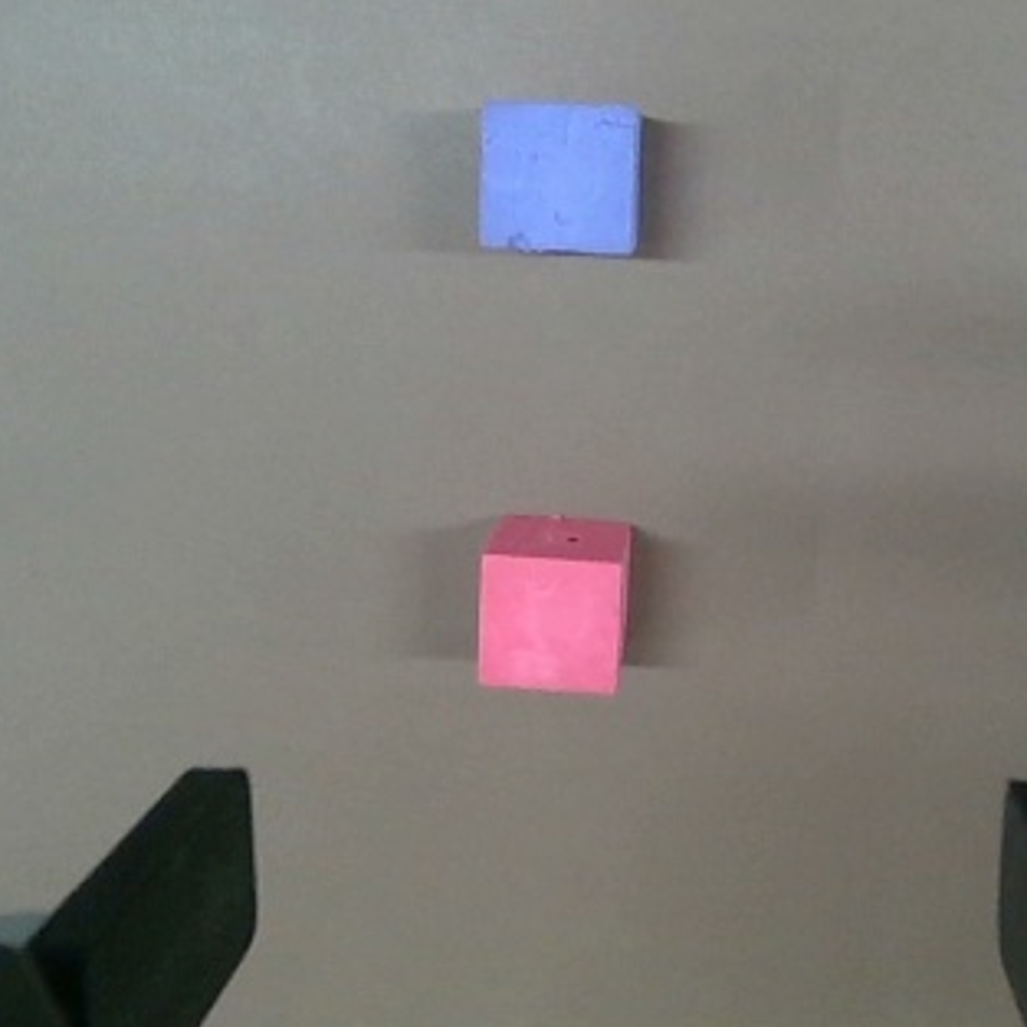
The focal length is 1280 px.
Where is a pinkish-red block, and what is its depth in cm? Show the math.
Location: (552, 605)
Edge pixels: (546, 689), (560, 515)
Size in the image = sqrt((560 - 546)**2 + (689 - 515)**2) = 175 px
Physical size ~ 7.8 cm
Depth = focal length * physical size / size in the image = 1280 * 7.8 / 175 = 57.1 cm
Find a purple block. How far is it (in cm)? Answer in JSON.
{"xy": [559, 182], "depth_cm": 51.1}
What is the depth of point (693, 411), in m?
0.585
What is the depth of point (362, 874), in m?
0.621
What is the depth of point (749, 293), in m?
0.576
